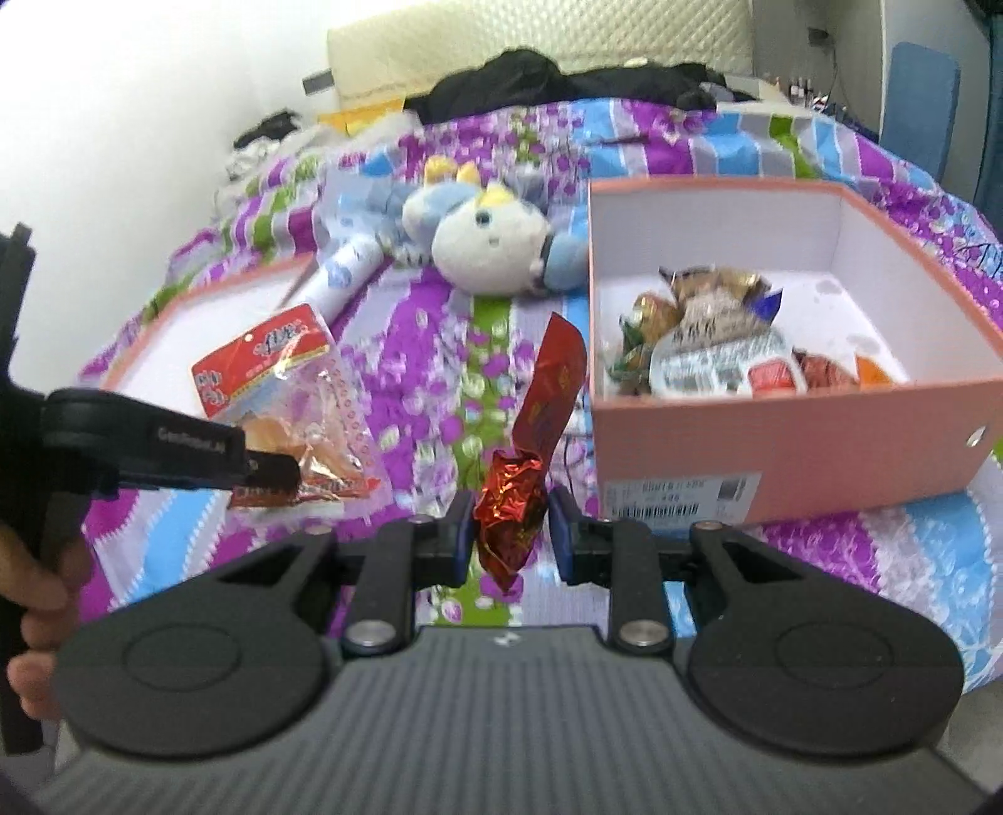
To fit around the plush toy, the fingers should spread 0.118 m.
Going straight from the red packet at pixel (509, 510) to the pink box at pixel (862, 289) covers 0.490 m.
